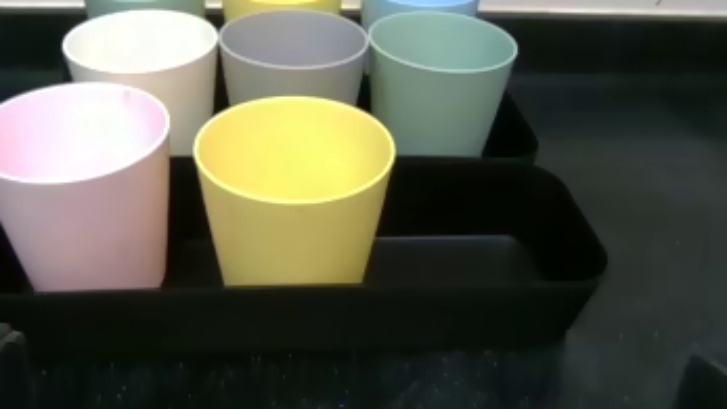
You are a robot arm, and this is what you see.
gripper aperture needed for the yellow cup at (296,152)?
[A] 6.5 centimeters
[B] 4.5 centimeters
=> A
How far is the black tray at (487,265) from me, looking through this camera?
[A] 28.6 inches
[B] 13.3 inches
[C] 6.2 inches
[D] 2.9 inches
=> B
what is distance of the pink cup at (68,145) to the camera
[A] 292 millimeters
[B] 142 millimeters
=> A
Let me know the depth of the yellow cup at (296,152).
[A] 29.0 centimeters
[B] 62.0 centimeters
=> A
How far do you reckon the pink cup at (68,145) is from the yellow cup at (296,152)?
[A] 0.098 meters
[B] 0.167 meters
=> A
